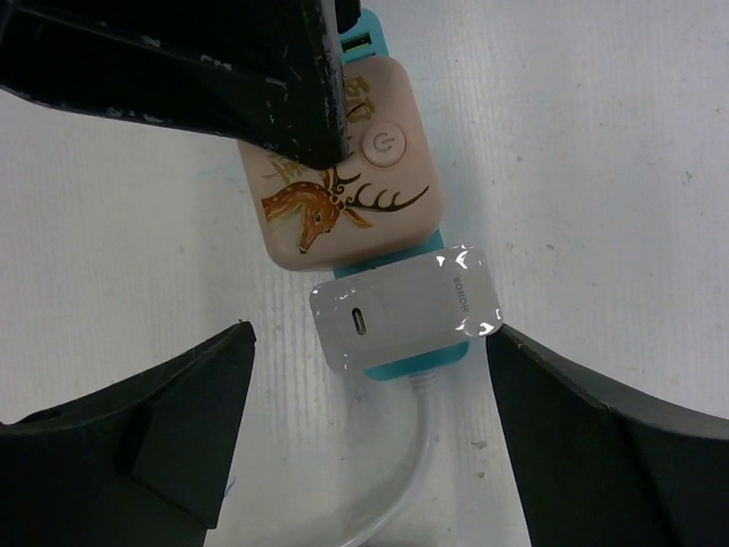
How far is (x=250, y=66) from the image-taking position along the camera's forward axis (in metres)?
0.089

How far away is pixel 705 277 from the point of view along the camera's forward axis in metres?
0.205

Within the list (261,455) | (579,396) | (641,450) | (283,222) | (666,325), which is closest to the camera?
(641,450)

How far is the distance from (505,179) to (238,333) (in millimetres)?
146

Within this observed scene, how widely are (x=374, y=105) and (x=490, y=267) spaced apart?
0.111 meters

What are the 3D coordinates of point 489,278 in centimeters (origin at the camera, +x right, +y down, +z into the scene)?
(3.4, -0.1, 13.2)

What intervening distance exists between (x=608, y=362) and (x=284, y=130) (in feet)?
0.600

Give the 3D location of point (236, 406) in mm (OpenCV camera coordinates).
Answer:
(-40, 37, 131)

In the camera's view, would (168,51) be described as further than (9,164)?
No

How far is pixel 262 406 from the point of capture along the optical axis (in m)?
0.227

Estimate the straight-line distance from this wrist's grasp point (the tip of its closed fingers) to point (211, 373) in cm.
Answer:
5.5

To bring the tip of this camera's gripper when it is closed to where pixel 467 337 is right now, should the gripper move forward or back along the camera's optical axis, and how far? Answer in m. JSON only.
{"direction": "back", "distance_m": 0.018}

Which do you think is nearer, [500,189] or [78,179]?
[500,189]

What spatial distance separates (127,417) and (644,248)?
21.8cm

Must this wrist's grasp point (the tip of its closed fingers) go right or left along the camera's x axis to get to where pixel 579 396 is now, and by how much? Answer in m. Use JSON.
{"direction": "right", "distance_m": 0.040}

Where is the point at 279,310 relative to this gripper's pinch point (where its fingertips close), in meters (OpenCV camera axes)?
(-0.046, -0.003, 0.076)

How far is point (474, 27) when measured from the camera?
0.704 feet

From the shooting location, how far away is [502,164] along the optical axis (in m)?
0.214

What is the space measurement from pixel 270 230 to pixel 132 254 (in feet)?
0.452

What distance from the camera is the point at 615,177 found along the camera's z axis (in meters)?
0.209

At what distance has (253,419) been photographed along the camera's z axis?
0.228m

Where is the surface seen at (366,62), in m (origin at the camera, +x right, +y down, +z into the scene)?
(-0.002, -0.065, 0.132)

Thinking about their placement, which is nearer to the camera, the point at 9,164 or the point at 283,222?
the point at 283,222

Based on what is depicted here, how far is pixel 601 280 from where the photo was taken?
21.0 centimetres

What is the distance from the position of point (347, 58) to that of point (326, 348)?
0.127 metres

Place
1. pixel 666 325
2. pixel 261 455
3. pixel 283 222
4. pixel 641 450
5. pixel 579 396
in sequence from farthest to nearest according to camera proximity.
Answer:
1. pixel 261 455
2. pixel 666 325
3. pixel 283 222
4. pixel 579 396
5. pixel 641 450

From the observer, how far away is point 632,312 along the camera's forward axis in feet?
0.685
